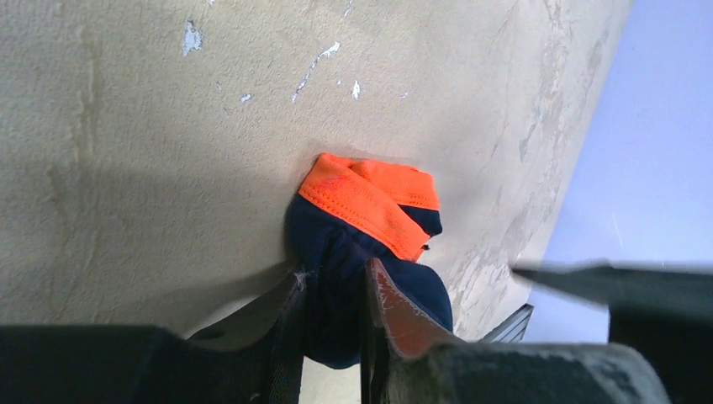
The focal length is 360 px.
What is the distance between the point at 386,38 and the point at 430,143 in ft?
0.246

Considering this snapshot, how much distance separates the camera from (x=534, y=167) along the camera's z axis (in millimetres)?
420

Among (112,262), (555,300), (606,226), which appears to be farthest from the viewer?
(555,300)

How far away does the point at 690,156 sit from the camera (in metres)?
0.565

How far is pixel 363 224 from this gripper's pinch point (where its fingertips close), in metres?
0.020

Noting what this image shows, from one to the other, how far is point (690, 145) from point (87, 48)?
0.761 m

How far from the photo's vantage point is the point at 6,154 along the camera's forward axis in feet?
0.252

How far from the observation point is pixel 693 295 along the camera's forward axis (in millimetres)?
132

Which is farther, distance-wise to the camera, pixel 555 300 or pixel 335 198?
pixel 555 300

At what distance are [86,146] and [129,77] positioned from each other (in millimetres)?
20

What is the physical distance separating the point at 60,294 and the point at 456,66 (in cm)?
20.7

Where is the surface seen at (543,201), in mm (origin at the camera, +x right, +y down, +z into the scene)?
(264, -6, 523)

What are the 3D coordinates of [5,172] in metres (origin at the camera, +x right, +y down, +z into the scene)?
(-0.077, -0.007, 0.078)

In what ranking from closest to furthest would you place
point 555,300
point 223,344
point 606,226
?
point 223,344
point 606,226
point 555,300

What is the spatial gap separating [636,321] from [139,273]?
0.211 m

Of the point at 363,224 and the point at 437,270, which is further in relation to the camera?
the point at 437,270

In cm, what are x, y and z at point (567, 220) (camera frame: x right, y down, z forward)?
(38.3, 2.9, 67.0)

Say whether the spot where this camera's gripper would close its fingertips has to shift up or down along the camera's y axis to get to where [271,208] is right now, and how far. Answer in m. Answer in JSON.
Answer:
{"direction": "up", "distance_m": 0.024}

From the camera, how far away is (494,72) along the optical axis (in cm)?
25.6

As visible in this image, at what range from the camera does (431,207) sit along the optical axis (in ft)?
0.640

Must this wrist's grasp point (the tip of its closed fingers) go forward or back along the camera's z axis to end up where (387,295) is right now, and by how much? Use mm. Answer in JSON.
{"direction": "back", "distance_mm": 45}

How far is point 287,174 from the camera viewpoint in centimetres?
13.9

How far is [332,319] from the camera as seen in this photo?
141 millimetres

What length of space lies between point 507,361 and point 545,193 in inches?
21.35

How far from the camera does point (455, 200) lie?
27.2 cm

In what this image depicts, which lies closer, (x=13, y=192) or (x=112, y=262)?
(x=13, y=192)

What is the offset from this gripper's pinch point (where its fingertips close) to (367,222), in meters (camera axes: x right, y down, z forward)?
(0.010, -0.018, 0.007)
